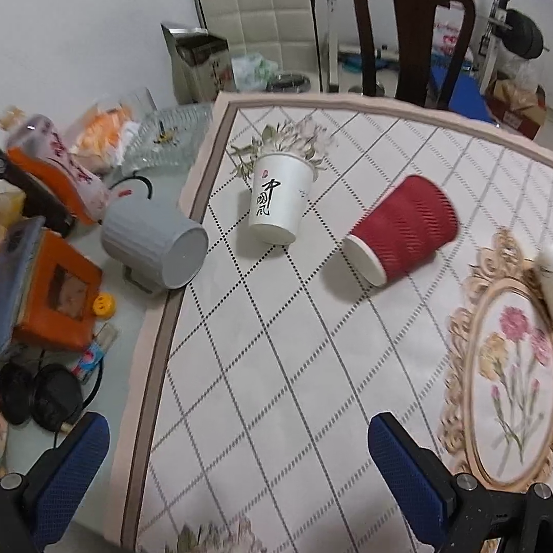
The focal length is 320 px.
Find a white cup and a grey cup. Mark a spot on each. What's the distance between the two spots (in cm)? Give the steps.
White cup: pixel (284, 178), depth ≈ 30.7 cm
Grey cup: pixel (150, 236), depth ≈ 30.2 cm
Offset across the image ≈ 15.2 cm
Depth offset = 30.7 − 30.2 = 0.5 cm
Straight-line distance = √(offset across the image² + depth offset²) = √(15.2² + 0.5²) = 15.2 cm
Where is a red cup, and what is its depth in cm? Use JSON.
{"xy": [415, 220], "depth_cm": 25.4}
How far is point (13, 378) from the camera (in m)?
0.369
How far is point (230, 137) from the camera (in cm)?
42.4
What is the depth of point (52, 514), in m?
0.069
